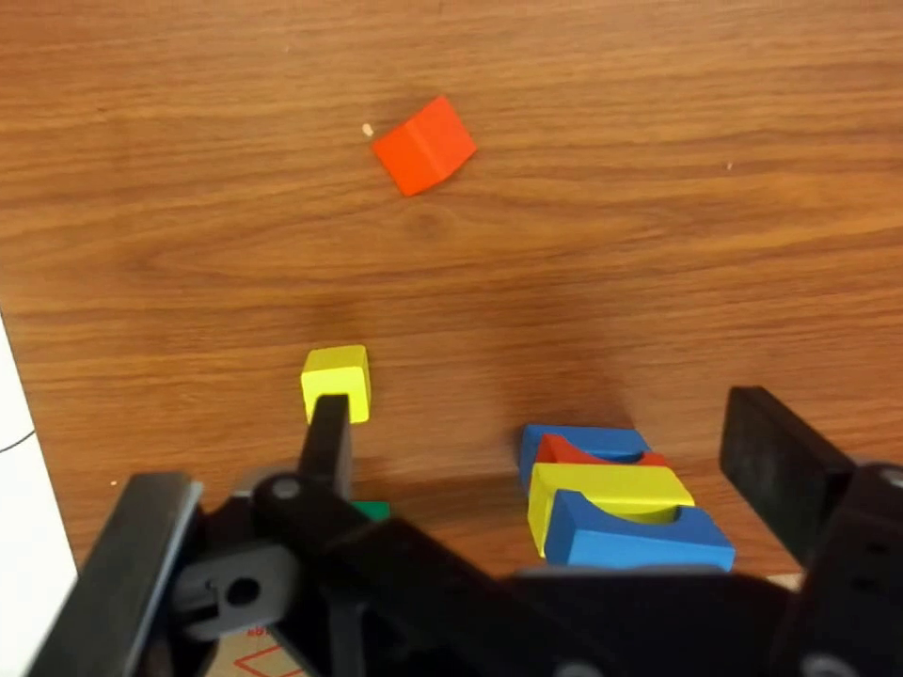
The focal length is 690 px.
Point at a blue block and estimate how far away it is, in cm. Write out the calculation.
Pixel: (596, 539)
Edges: (549, 526), (731, 544)
Span in pixels = √((731 − 549)² + (544 − 526)²) = 183 px
Physical span ≈ 6.7 cm
Depth = focal length × physical span / span in pixels = 690 × 6.7 / 183 = 25.3 cm
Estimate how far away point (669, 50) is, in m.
0.30
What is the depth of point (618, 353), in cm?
35.6
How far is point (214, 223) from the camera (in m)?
0.33
